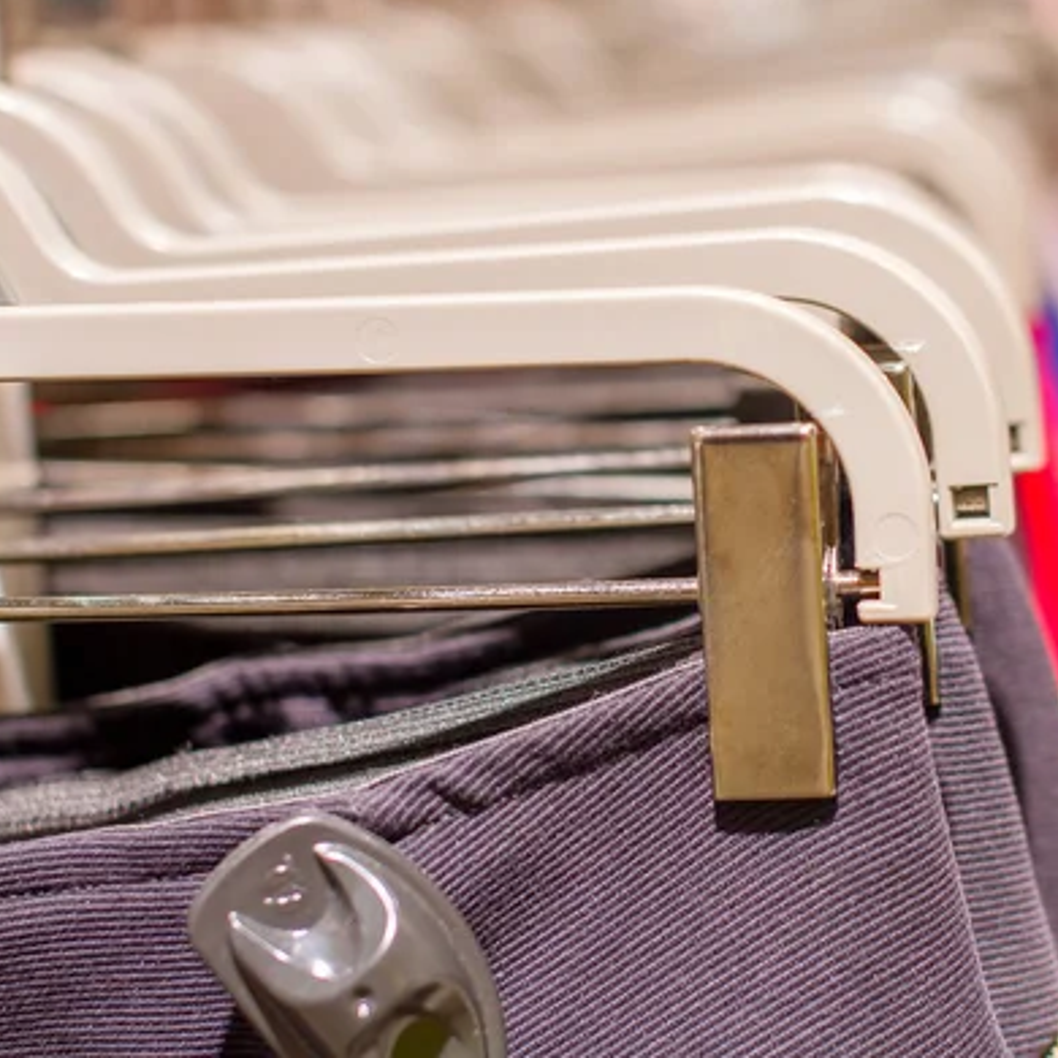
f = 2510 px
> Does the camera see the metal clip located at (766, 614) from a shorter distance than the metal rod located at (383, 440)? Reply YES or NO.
YES
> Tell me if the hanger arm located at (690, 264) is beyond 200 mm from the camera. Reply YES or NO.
YES
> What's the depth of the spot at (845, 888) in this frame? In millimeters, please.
323
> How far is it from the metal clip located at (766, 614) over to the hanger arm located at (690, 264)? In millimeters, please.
54
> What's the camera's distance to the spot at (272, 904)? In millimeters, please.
313
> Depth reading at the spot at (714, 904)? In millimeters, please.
324
